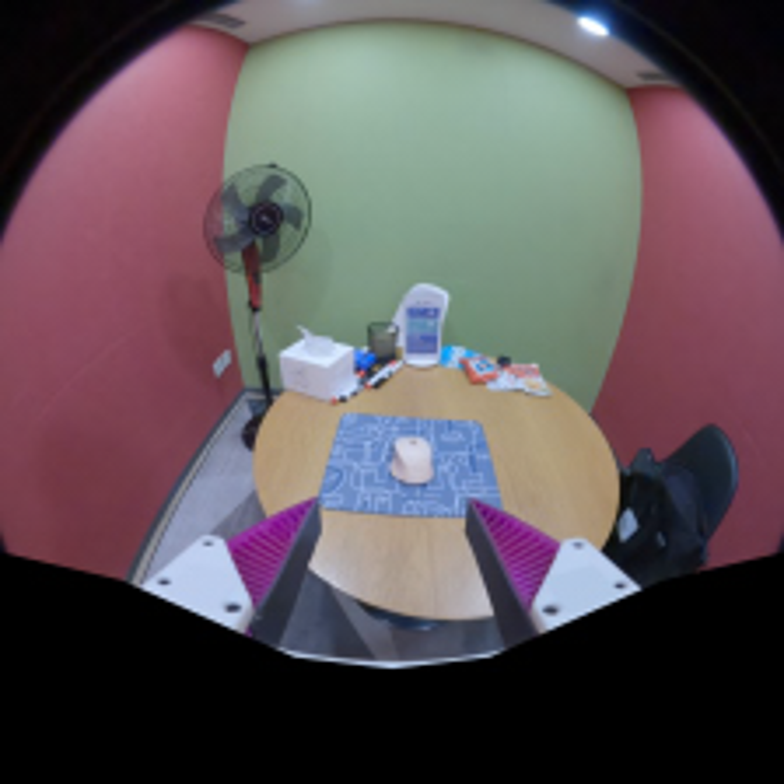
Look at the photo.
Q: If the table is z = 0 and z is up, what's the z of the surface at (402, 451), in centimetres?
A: It's 4.7 centimetres up.
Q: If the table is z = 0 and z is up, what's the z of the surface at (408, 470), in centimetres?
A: Its height is 3.1 centimetres.
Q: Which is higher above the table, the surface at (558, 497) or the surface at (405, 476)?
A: The surface at (405, 476) is higher.
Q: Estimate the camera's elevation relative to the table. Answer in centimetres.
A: The camera is at 40.1 centimetres.
